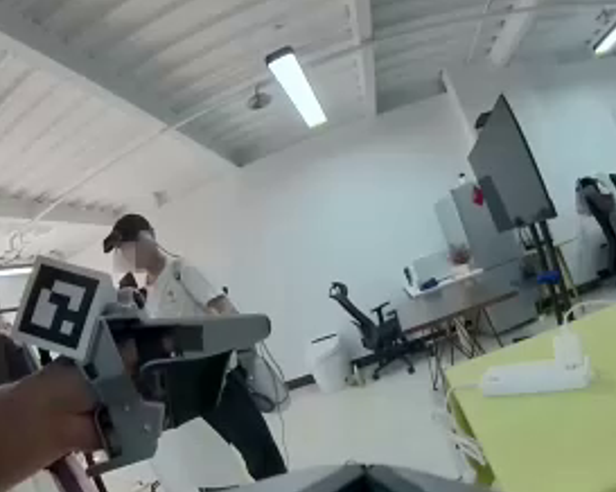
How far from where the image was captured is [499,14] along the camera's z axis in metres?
2.270

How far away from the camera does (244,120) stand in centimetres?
338.2

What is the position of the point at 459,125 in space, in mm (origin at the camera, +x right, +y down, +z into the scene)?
(1625, -1390, 3494)

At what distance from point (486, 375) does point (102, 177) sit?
3818 millimetres

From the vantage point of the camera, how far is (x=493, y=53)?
3.165m

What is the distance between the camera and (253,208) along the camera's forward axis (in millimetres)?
4001

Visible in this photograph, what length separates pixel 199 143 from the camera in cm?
322.8

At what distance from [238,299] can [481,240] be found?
2.743 metres

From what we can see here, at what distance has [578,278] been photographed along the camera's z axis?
2.951 m

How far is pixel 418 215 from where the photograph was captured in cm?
353.1

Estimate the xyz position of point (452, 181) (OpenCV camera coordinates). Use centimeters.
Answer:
(153.3, -73.2, 346.4)

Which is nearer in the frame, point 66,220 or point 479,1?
point 479,1

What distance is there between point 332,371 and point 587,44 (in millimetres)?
4977

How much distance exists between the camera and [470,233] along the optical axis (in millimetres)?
2870

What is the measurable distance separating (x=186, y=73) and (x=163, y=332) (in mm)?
2679

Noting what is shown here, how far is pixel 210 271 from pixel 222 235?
44.9 centimetres

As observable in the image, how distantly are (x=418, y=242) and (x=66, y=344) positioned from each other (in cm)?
357.0

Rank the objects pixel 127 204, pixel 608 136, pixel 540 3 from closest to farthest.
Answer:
pixel 540 3, pixel 608 136, pixel 127 204

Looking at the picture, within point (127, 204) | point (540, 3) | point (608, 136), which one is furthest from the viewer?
point (127, 204)

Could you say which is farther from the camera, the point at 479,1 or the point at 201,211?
the point at 201,211

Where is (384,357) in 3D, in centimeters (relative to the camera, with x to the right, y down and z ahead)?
(79.3, 117.8, 338.4)

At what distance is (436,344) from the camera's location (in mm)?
2999

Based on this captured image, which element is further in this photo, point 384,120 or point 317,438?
point 384,120
